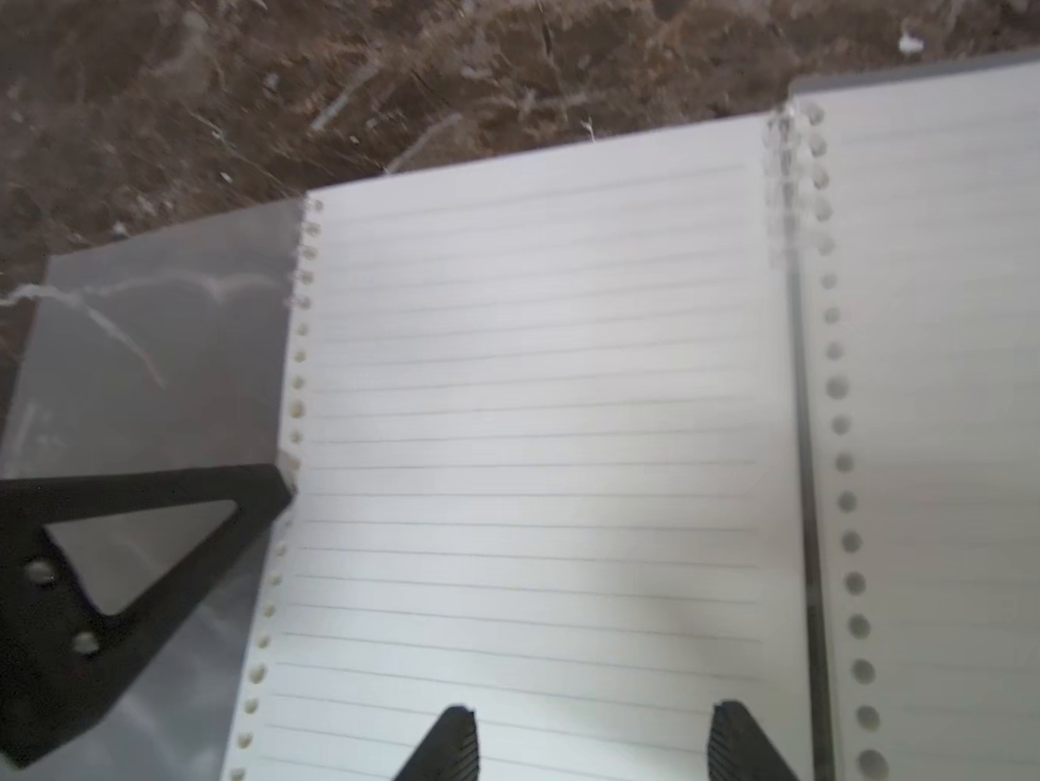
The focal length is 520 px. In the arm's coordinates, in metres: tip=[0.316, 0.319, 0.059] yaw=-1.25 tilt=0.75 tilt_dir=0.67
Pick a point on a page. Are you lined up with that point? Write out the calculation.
Page: at (536, 559)
Going straight down, the gripper lands at: (648, 678)
Gap right in the picture ≈ -0.034 m
Gap up in the picture ≈ 0.029 m
Picture right, in the arm's axes = (cos(yaw), sin(yaw)) = (cos(-1.25), sin(-1.25)) = (0.315, -0.949)
Picture up, in the arm's axes = (-sin(yaw), cos(yaw)) = (0.949, 0.315)
Move = gap right × picture right + gap up × picture up = -0.034 × (0.315, -0.949) + 0.029 × (0.949, 0.315) = (0.017, 0.041) m
Goal = tip + move = (0.316, 0.319) + (0.017, 0.041) = (0.333, 0.360) m
Distance to move = √(0.017² + 0.041²) = 0.044 m
Lined up (within 0.02 m)? 0.044 ≥ 0.02, so no
